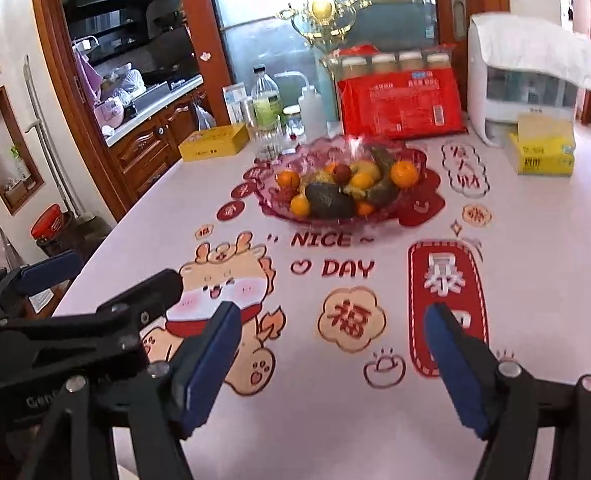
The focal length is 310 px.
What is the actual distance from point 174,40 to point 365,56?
2042 mm

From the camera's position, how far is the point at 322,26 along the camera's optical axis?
0.671 metres

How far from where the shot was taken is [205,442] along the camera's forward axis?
276 mm

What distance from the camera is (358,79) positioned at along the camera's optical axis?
0.586m

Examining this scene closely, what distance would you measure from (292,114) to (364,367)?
25.84 inches

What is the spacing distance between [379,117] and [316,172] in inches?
9.47

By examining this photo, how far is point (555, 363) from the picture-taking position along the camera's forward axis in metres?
0.235

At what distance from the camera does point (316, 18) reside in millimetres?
660

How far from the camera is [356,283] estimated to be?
0.397m

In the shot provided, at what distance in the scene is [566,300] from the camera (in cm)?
28.0

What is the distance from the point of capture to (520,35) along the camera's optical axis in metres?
0.385

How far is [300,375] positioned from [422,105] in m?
0.589

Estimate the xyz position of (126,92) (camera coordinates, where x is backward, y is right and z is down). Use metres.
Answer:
(-1.441, -0.993, -0.809)

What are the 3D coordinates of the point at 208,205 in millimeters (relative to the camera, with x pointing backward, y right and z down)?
(-622, -181, -70)

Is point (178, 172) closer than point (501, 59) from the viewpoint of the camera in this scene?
No

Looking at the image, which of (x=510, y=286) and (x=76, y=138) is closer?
(x=510, y=286)

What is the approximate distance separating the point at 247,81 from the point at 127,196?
0.940m

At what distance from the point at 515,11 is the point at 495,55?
0.262 m

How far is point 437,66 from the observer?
1.852ft

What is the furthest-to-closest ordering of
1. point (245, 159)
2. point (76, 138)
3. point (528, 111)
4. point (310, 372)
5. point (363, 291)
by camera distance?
point (76, 138)
point (245, 159)
point (528, 111)
point (363, 291)
point (310, 372)

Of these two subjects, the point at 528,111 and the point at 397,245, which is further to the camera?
the point at 528,111

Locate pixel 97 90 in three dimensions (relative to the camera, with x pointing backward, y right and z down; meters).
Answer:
(-1.297, -1.105, -0.775)

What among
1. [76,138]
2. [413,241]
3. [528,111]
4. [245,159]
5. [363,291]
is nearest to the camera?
[363,291]
